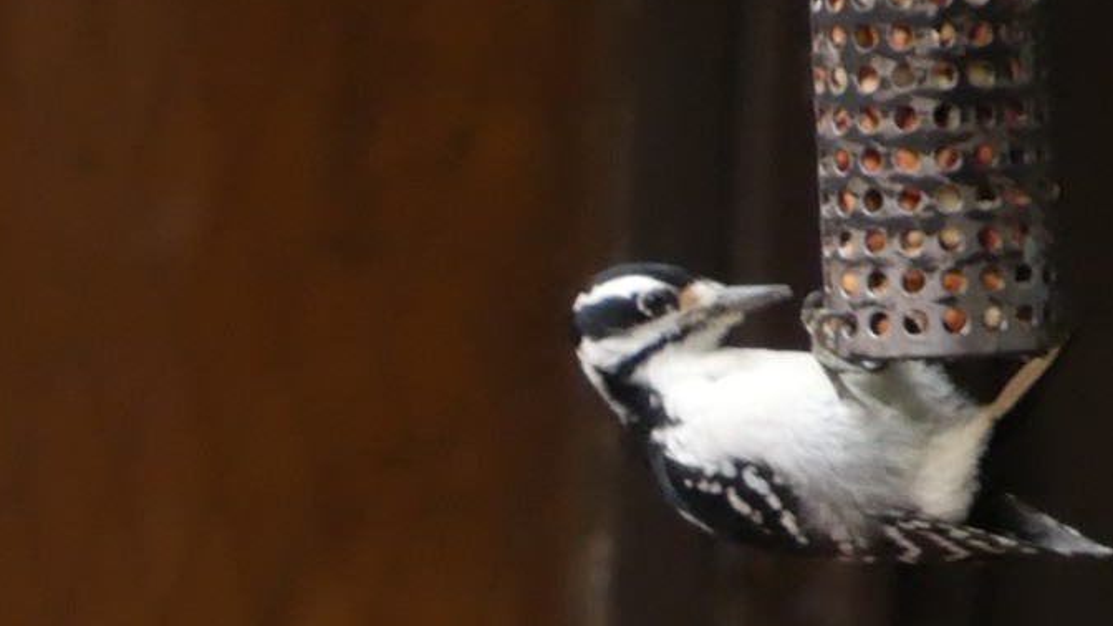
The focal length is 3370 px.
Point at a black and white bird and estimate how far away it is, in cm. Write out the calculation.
Pixel: (802, 431)
Opposite edges: (572, 327), (1108, 553)
Size in the image = √((1108 - 572)² + (553 - 327)²) = 582 px
Physical size ≈ 16.0 cm
Distance from the camera = focal length × physical size / size in the image = 3370 × 16.0 / 582 = 92.6 cm
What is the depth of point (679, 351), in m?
0.96
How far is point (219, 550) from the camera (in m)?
1.20
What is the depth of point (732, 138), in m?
1.19
